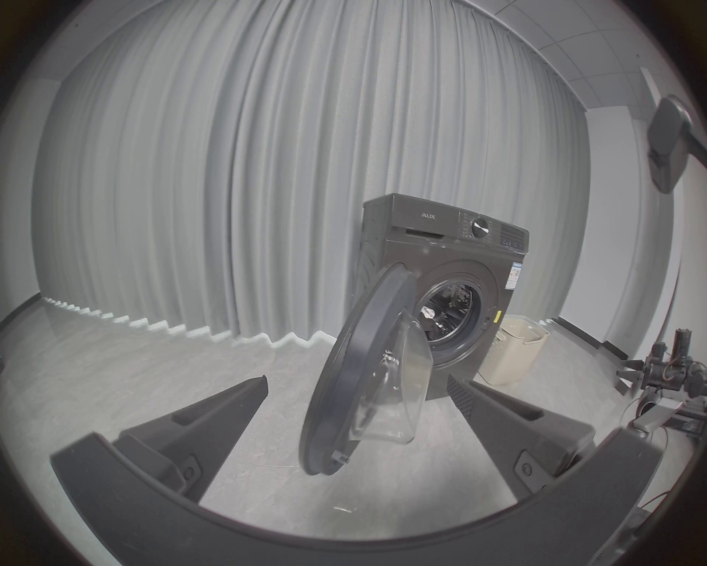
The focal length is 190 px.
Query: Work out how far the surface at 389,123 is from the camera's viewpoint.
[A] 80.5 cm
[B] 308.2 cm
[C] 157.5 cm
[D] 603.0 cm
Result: A
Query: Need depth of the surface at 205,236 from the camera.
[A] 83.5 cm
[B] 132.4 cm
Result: A
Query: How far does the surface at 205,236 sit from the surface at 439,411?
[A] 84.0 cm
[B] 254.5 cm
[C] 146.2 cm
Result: C
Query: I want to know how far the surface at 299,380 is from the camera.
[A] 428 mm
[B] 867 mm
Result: B
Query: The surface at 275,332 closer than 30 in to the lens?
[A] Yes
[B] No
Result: B
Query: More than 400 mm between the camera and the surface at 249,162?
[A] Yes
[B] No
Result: A
